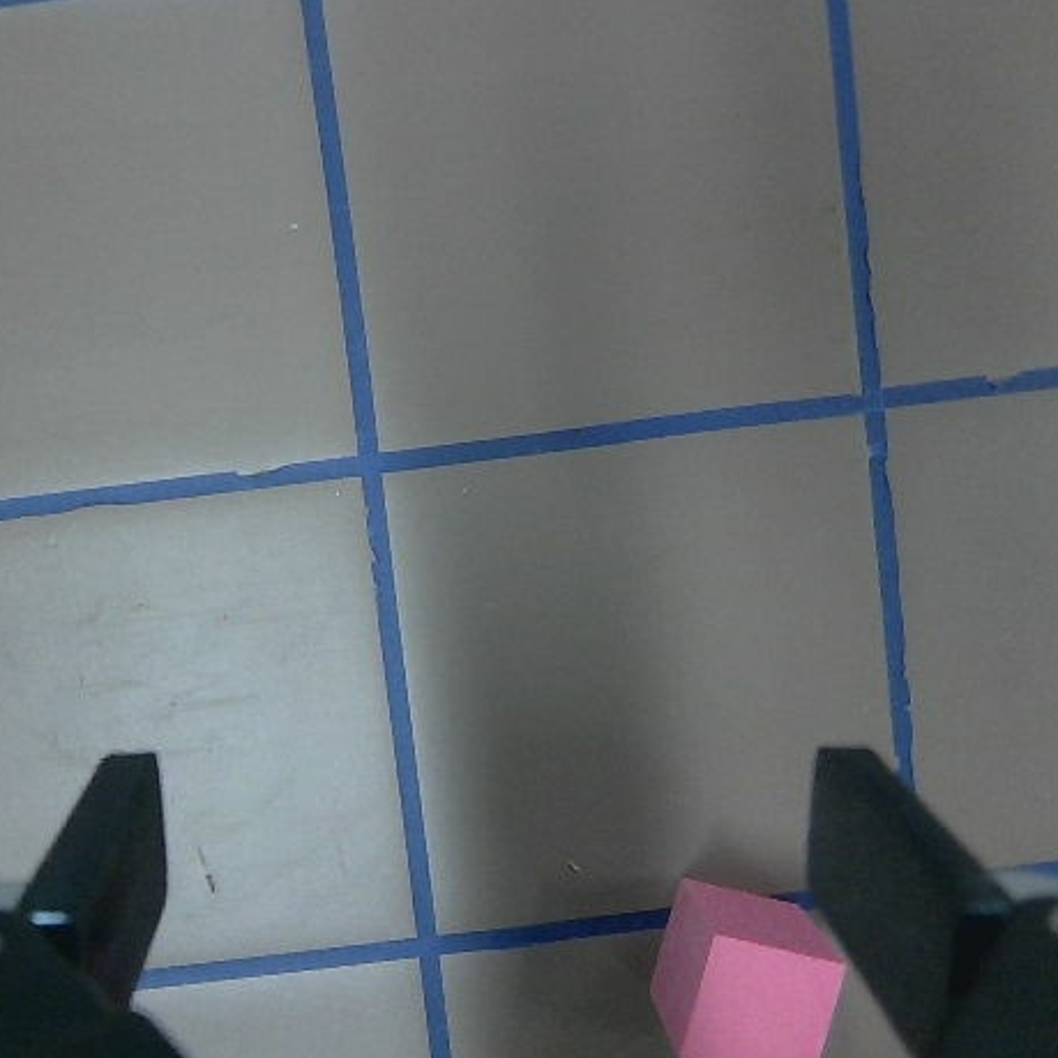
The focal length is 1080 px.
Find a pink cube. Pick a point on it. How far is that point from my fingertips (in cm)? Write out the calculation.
Where the fingertips would meet: at (485, 772), depth ≈ 15.9 cm
Pink cube: at (745, 1003), depth ≈ 46.4 cm
Forward = object depth - fingertip depth = 46.4 - 15.9 = 30.5 cm
Right of the fingertips ≈ 13.4 cm
Down from the fingertips ≈ 17.4 cm
Straight-line distance = √(forward² + right² + down²) = √(30.5² + 13.4² + 17.4²) = 37.6 cm
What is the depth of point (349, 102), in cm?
49.9
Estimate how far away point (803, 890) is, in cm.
52.1
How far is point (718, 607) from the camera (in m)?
0.513
